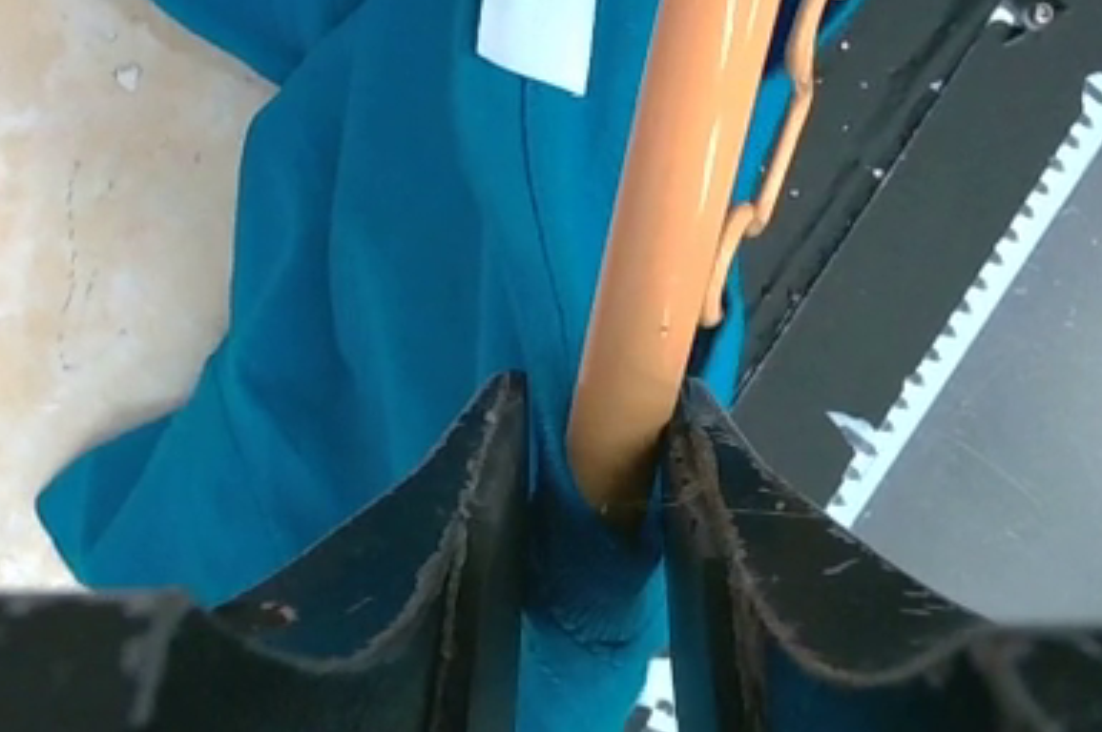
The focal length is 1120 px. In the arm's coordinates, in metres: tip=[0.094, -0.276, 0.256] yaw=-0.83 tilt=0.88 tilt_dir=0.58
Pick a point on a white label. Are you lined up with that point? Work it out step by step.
White label: at (536, 18)
Going straight down, the gripper lands at: (599, 408)
Gap right in the image ≈ -0.007 m
Gap up in the image ≈ 0.054 m
Image right, in the arm's axes = (cos(yaw), sin(yaw)) = (cos(-0.83), sin(-0.83)) = (0.675, -0.738)
Image up, in the arm's axes = (-sin(yaw), cos(yaw)) = (0.738, 0.675)
Move = gap right × image right + gap up × image up = -0.007 × (0.675, -0.738) + 0.054 × (0.738, 0.675) = (0.035, 0.042) m
Target = tip + move = (0.094, -0.276) + (0.035, 0.042) = (0.129, -0.234) m
Distance to move = √(0.035² + 0.042²) = 0.055 m
Lined up (within 0.02 m)? 0.055 ≥ 0.02, so no
